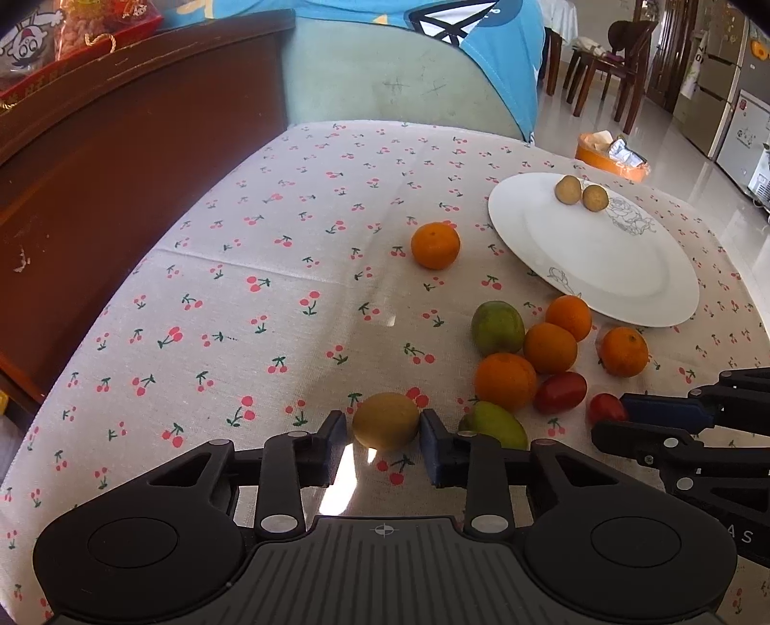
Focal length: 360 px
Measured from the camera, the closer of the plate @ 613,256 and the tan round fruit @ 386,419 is the tan round fruit.
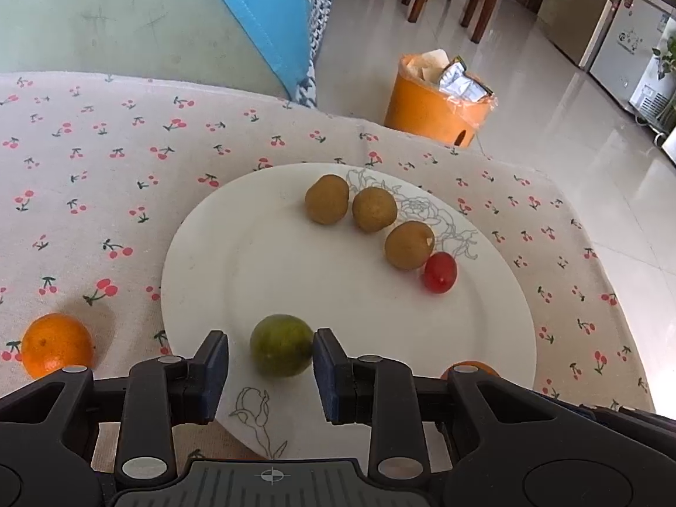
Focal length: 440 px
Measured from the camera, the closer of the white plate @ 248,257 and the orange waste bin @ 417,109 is the white plate.
